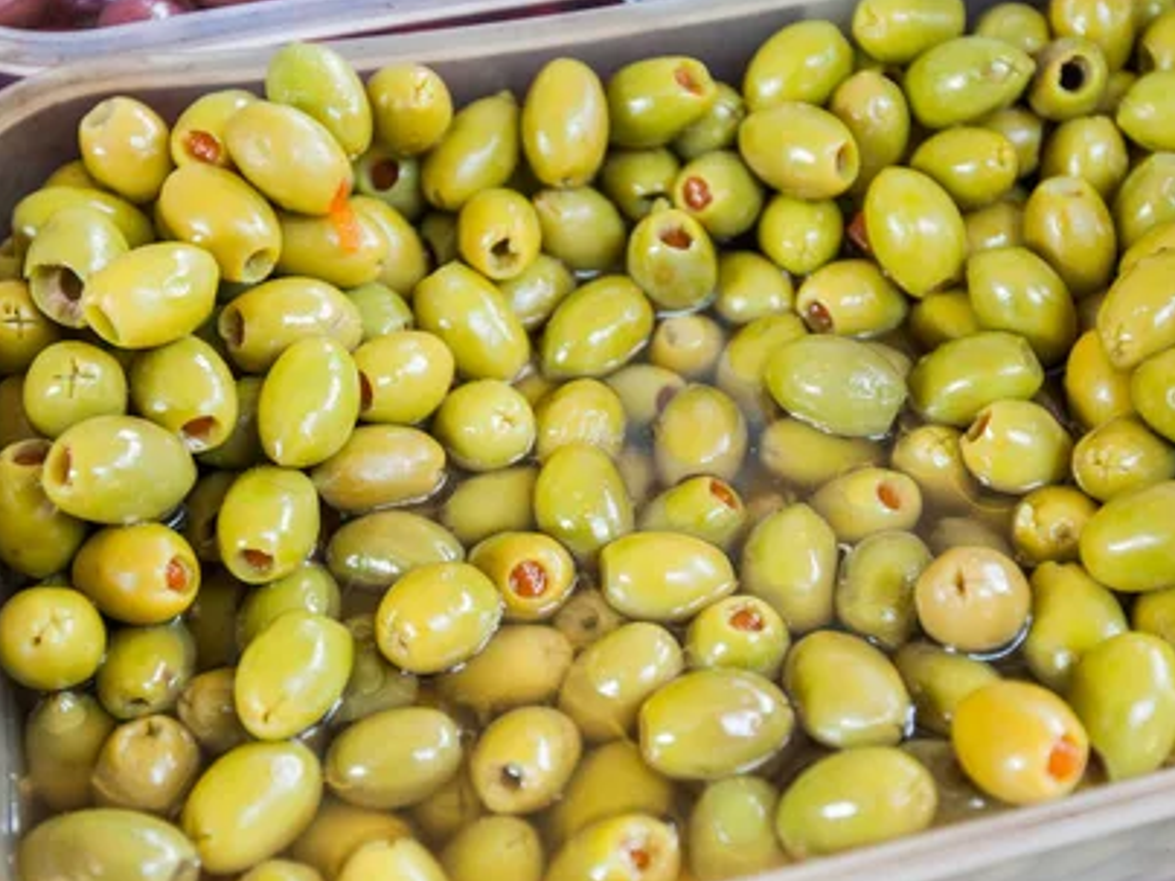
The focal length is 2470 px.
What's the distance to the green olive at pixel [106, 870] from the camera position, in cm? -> About 35.6 cm.
